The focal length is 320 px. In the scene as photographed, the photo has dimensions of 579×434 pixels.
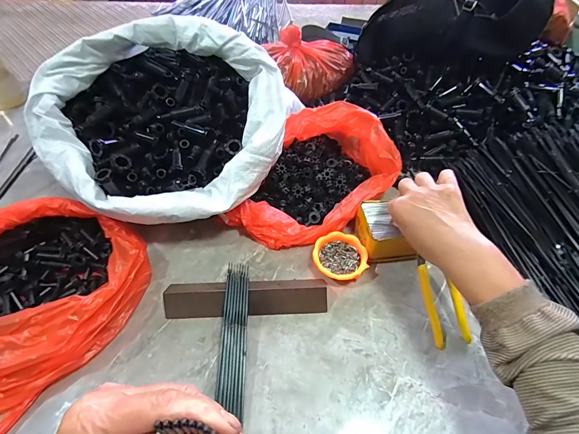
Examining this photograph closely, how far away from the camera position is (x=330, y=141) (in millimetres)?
638

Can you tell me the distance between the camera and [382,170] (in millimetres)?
542

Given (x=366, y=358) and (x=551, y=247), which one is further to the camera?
(x=551, y=247)

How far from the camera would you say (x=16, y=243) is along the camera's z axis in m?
0.48

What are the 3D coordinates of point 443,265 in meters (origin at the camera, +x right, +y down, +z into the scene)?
(0.163, 0.051, 0.342)

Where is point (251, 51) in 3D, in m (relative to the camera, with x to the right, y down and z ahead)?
(-0.057, -0.250, 0.488)

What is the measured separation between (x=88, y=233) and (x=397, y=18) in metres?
0.75

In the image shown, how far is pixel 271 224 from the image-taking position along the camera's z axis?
488 mm

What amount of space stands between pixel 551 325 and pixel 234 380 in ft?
1.05

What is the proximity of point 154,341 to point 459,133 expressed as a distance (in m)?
0.61

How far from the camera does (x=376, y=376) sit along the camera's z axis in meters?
0.39

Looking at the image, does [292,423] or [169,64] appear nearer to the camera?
[292,423]

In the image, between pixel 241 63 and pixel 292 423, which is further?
pixel 241 63

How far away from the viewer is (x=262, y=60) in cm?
47.8

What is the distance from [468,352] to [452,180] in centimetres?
22.1

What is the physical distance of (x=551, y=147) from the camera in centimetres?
52.5

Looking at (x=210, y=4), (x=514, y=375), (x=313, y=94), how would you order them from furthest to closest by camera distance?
(x=210, y=4), (x=313, y=94), (x=514, y=375)

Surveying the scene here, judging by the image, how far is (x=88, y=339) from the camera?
391 mm

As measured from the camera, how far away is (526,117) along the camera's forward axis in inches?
22.78

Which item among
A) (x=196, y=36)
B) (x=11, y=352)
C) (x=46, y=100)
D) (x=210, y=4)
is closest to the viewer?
(x=11, y=352)

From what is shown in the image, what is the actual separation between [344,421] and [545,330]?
22.6 cm

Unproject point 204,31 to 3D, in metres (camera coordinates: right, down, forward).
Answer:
(-0.130, -0.285, 0.498)

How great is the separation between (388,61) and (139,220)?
625 millimetres
